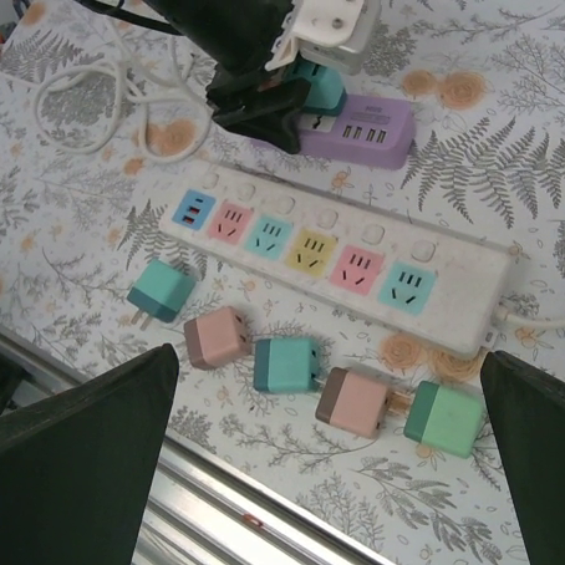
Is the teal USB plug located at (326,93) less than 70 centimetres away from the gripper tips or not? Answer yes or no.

yes

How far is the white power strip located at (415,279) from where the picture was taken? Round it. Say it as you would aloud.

thirty-six centimetres

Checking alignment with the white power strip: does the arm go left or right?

right

